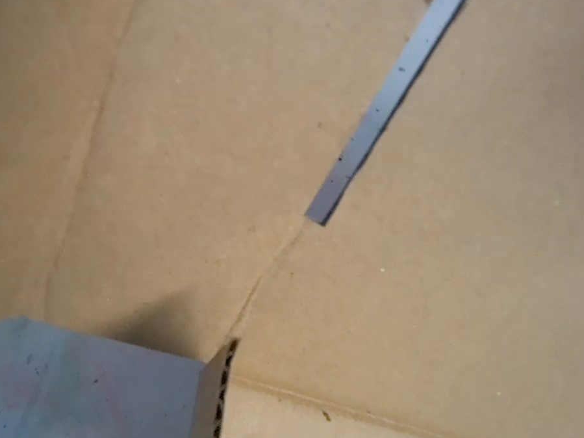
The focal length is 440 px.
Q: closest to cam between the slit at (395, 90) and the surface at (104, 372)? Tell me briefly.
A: Should be the slit at (395, 90).
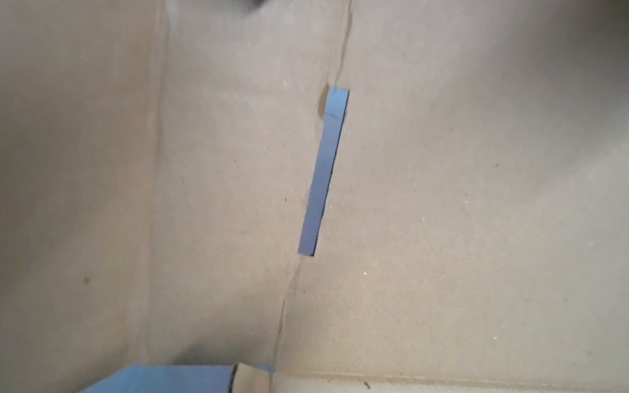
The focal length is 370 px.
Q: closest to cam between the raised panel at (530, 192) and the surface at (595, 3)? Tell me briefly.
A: Should be the surface at (595, 3).
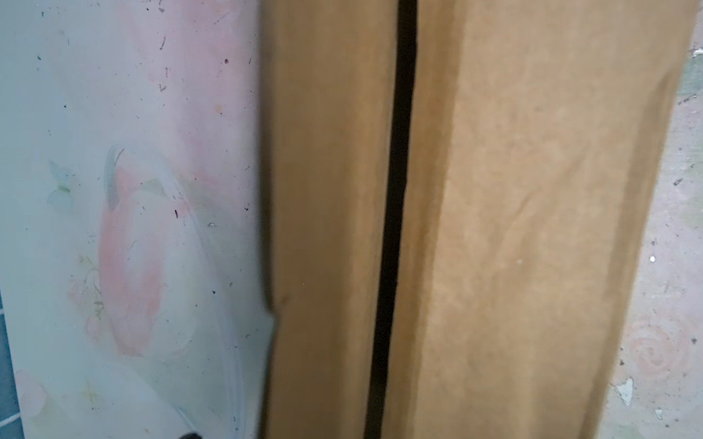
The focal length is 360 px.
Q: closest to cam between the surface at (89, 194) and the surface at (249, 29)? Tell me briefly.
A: Should be the surface at (249, 29).
